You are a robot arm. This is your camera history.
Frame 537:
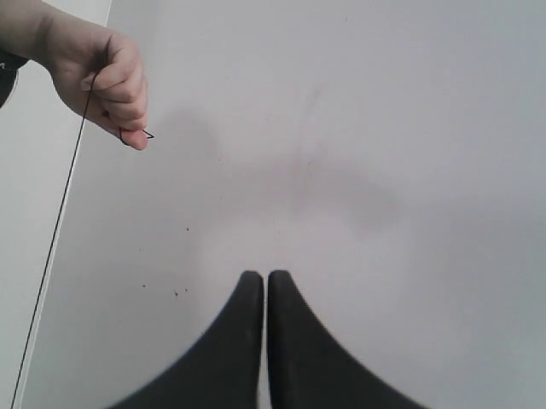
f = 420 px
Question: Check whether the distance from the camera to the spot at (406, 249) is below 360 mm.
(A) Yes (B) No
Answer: (B)

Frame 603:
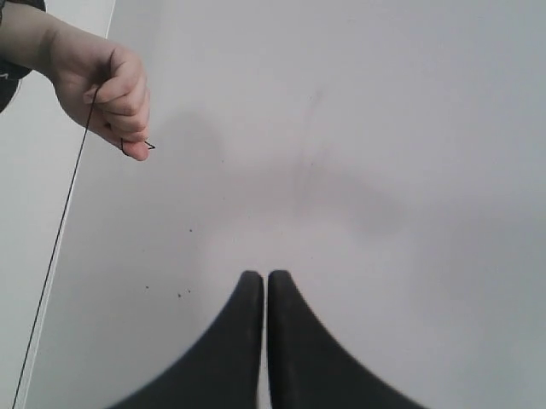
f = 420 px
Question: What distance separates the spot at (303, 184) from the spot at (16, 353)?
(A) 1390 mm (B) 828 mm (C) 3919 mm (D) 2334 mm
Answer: (B)

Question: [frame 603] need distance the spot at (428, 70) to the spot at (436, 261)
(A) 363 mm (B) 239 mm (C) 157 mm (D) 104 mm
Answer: (A)

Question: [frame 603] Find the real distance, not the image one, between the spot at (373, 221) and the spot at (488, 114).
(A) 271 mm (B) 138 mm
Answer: (A)

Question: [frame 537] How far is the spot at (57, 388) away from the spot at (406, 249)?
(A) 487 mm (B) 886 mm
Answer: (B)

